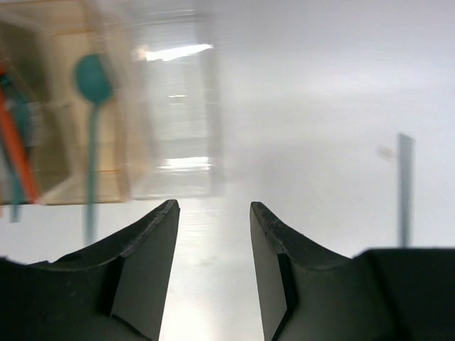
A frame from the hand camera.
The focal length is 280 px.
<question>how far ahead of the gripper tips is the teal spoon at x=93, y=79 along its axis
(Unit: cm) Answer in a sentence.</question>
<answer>Along the tool axis, the teal spoon at x=93, y=79 sits beyond the tool tip by 15.7 centimeters.</answer>
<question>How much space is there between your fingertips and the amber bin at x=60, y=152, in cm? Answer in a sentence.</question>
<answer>Distance from the claw tips to the amber bin at x=60, y=152 is estimated at 21.0 centimeters.</answer>
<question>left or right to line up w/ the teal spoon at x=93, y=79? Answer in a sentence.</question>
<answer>Horizontally, the teal spoon at x=93, y=79 is offset from the gripper to the left.</answer>
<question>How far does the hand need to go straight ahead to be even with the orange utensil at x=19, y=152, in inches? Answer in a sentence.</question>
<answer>To be level with the orange utensil at x=19, y=152, the gripper must still advance 3.2 inches.</answer>
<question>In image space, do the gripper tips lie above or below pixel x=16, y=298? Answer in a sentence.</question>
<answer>The gripper tips appear above pixel x=16, y=298 in the image.</answer>
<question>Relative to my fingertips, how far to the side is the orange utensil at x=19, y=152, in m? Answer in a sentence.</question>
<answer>Lining my fingers up with the orange utensil at x=19, y=152 takes a sideways move of 0.171 meters left.</answer>
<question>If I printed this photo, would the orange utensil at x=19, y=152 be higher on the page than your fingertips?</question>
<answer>Yes.</answer>
